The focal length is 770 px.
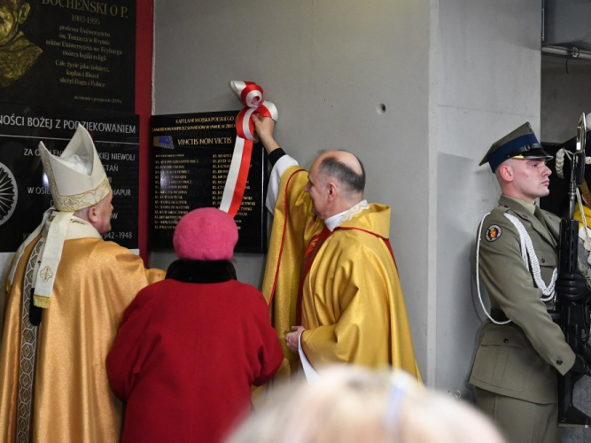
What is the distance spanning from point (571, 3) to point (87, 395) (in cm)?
301

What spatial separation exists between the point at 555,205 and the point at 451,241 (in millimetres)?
2861

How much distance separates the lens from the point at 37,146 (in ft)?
12.7

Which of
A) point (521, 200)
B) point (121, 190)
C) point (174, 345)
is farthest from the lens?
point (121, 190)

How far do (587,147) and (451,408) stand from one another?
3.19 m

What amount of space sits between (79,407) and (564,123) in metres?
4.44

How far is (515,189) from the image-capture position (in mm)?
3392

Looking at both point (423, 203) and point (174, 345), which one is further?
point (423, 203)

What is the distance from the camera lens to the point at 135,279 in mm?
3204

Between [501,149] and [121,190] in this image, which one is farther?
[121,190]

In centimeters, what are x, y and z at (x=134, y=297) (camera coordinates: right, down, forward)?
(-67, 31, 318)

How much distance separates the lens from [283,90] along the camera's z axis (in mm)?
3907

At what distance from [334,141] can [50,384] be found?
1.69 metres

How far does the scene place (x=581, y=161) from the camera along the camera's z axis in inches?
133

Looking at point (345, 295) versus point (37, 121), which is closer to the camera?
point (345, 295)

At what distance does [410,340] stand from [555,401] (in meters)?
0.68

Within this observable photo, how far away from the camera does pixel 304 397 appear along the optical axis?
86 centimetres

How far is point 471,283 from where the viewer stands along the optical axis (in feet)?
11.8

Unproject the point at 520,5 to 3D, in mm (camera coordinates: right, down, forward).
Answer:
(1136, -1089, 3870)

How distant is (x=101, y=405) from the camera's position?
316cm

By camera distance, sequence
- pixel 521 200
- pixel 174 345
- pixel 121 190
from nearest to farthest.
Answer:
pixel 174 345 → pixel 521 200 → pixel 121 190

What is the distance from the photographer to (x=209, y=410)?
2.85 meters

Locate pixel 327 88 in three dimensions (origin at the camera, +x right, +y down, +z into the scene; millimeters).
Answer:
(155, -649, 3737)
